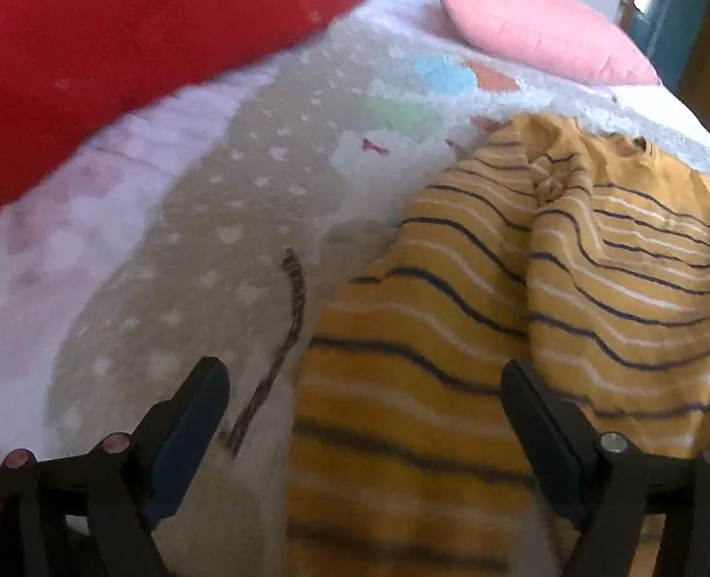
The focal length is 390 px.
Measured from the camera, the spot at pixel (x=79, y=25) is 0.20 m away.
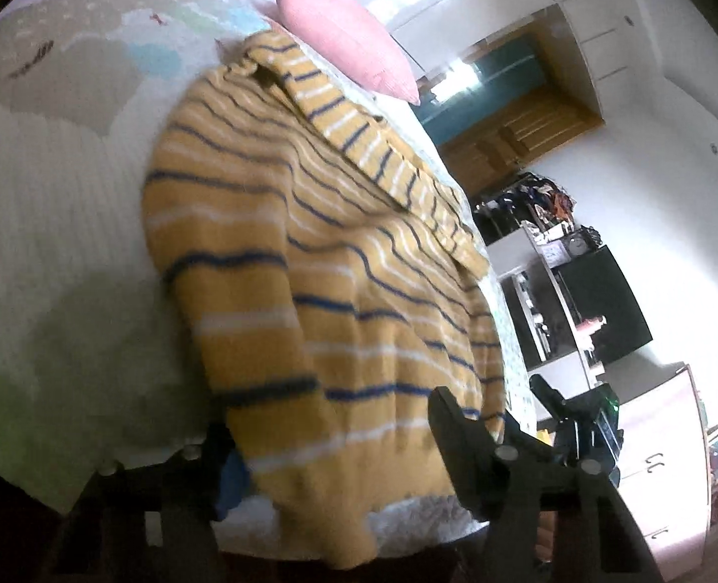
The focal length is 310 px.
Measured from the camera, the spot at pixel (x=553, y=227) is 1.90 m away.
